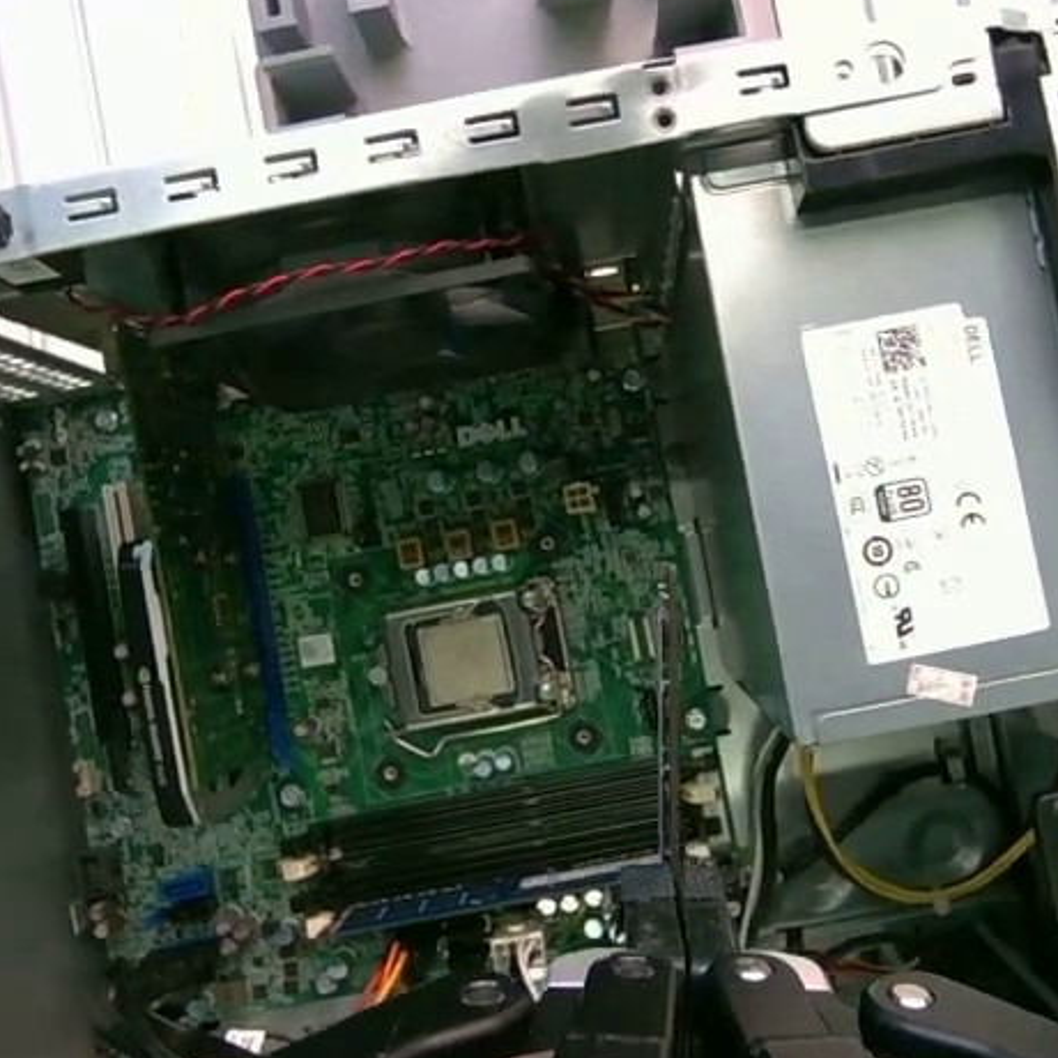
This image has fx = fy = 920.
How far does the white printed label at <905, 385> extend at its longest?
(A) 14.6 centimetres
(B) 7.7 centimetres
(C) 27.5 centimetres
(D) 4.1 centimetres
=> (B)
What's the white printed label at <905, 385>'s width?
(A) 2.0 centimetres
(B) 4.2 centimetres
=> (B)
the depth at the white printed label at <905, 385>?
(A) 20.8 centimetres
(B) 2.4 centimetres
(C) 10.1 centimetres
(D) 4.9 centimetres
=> (A)
